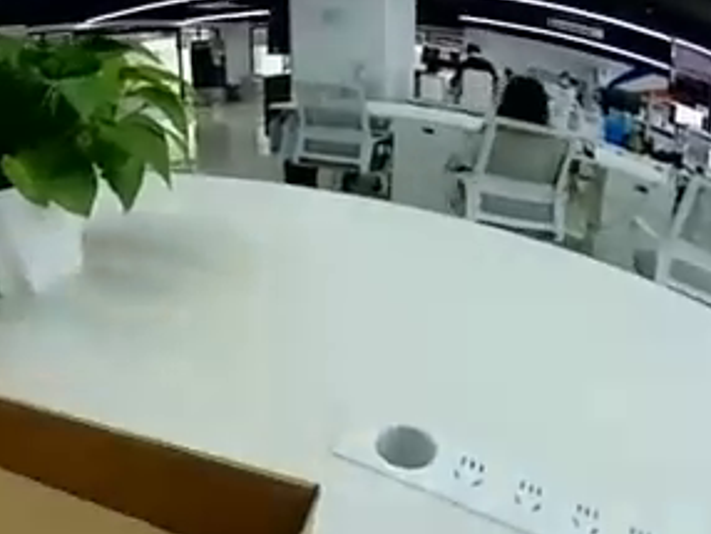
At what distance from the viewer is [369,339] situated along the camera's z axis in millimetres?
457

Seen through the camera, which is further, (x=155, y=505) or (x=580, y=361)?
(x=580, y=361)

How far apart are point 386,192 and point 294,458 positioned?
2.885 m

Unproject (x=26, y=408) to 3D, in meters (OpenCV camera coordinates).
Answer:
(-0.155, 0.061, 0.207)

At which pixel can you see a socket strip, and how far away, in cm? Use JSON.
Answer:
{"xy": [565, 520], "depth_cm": 28.1}

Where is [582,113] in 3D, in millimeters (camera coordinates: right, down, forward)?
(2390, -1718, 4981)

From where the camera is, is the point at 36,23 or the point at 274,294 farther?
the point at 36,23

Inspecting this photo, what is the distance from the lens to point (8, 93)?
0.403 meters

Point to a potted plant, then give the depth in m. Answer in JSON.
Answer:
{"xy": [16, 160], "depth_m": 0.395}

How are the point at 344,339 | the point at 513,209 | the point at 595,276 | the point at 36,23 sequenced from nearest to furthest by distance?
the point at 344,339
the point at 595,276
the point at 513,209
the point at 36,23

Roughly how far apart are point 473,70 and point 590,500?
5.315m

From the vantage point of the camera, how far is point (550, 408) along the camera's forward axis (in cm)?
39.2

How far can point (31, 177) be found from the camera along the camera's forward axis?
1.322ft

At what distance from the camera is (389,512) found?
0.272m

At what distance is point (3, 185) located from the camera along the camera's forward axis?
42.0 cm

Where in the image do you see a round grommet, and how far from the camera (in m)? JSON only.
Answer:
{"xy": [403, 448], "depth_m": 0.327}

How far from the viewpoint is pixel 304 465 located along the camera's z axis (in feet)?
0.983

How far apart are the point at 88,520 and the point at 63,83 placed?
0.395 metres

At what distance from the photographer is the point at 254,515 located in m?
0.191

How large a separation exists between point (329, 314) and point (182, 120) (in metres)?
0.264
